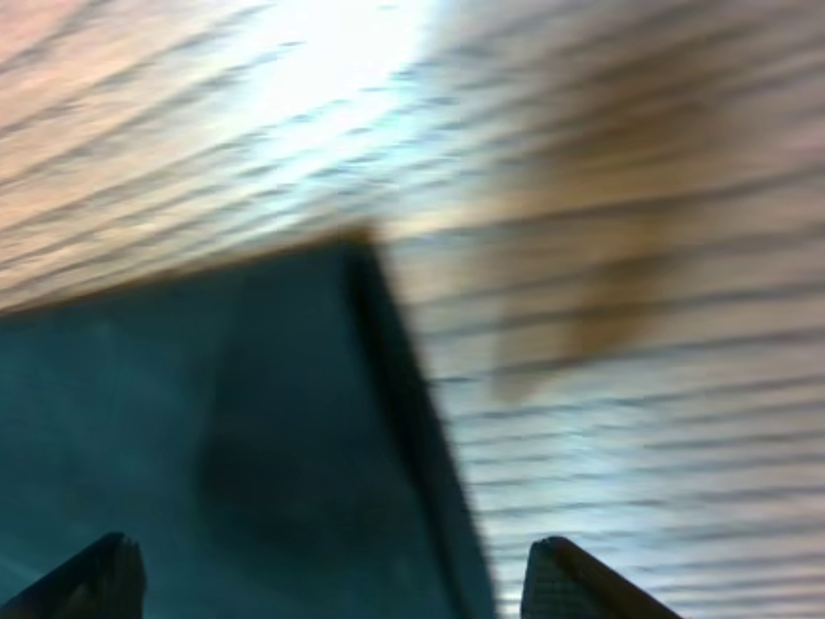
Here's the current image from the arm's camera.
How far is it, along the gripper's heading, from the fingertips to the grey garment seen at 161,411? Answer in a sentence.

The forward distance from the fingertips along the tool axis to the grey garment seen at 161,411 is 4.6 cm.

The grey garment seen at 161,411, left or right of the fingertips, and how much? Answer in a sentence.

The lateral shift required before the jaws line up with the grey garment seen at 161,411 is 3.8 cm left.

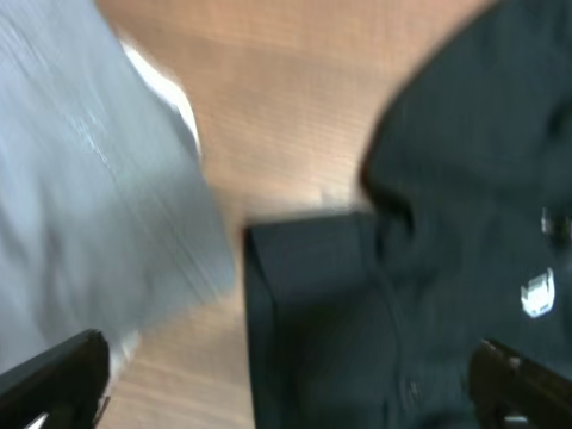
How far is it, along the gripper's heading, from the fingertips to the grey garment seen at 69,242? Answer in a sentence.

The forward distance from the fingertips along the tool axis to the grey garment seen at 69,242 is 6.1 cm.

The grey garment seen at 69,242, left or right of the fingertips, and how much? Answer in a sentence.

The lateral shift required before the jaws line up with the grey garment seen at 69,242 is 8.7 cm left.

